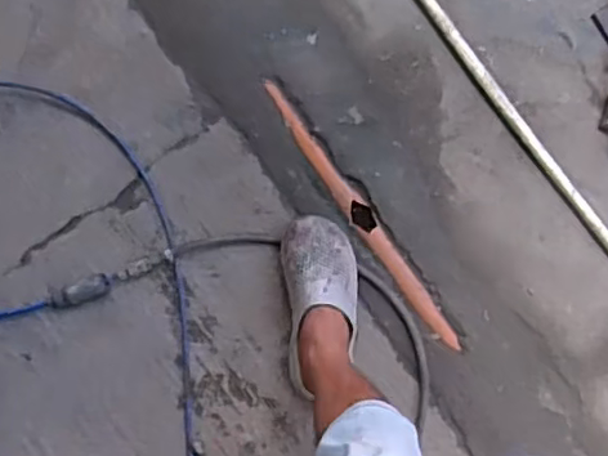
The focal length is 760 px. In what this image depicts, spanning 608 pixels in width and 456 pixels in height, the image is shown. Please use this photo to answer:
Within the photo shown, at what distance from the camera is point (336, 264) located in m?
1.182

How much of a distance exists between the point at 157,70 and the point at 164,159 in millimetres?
149

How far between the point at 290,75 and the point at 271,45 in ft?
0.187

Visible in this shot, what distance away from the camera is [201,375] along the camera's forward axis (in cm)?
120.7

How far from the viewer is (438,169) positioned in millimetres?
1274

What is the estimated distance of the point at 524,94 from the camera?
51.93 inches

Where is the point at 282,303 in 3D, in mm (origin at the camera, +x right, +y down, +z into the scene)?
(-34, 121, 1218)

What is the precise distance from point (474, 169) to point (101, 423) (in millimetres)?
737

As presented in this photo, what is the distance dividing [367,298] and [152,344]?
35.4cm

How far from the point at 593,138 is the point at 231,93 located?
2.045ft

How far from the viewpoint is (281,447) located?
1201mm

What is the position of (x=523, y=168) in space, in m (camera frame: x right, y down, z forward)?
(0.374, -0.102, 1.280)

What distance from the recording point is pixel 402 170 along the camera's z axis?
1.247m

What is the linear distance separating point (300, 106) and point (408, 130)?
0.619ft

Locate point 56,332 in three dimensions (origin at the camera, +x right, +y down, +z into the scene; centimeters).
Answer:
(-38.9, 16.6, 121.0)

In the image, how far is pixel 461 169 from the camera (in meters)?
1.282

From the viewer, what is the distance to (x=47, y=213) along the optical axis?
123.4 cm

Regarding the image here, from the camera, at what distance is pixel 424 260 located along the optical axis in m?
1.244
